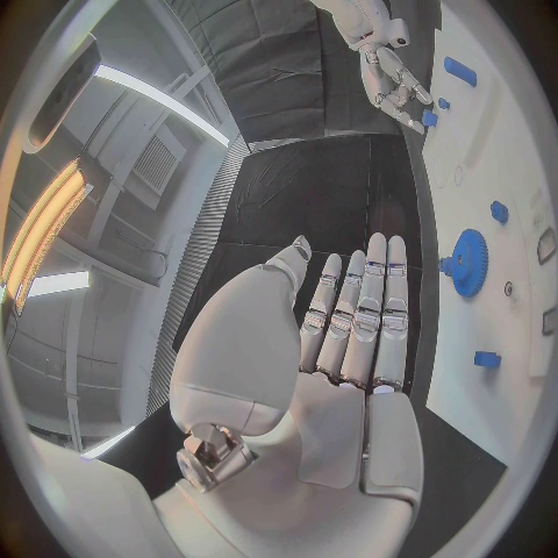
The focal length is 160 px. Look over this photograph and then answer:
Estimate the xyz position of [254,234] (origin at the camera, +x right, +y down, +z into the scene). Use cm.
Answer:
(-18.4, -24.3, 101.0)

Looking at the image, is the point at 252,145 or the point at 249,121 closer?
the point at 249,121

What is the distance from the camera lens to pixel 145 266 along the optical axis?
1.385 metres

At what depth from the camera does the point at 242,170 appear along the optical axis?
1.309 metres

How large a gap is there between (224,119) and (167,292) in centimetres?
241.6

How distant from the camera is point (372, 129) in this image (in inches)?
34.02

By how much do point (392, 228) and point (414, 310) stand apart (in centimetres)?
31.4

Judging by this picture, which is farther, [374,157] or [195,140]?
[195,140]

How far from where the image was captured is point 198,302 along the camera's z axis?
40.32 inches

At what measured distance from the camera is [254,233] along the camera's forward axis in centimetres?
101.4

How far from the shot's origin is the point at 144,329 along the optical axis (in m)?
1.192

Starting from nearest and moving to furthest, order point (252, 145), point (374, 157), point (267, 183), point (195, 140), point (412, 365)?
1. point (412, 365)
2. point (374, 157)
3. point (267, 183)
4. point (252, 145)
5. point (195, 140)

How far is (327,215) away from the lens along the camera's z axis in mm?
802

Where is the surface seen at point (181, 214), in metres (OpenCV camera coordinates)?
(-1.182, -0.624, 1.588)

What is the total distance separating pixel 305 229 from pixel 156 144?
2.185 meters

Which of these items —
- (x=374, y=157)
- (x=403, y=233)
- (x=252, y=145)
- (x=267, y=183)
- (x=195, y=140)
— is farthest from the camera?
(x=195, y=140)

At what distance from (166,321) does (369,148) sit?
1.946 meters

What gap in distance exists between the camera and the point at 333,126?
3.323ft

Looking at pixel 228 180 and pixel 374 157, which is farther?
pixel 228 180

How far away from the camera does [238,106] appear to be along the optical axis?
1003mm

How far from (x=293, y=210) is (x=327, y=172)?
300 millimetres

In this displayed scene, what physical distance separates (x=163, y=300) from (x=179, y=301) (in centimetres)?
28.3

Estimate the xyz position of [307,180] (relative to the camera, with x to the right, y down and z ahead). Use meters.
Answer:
(0.164, -0.515, 0.936)
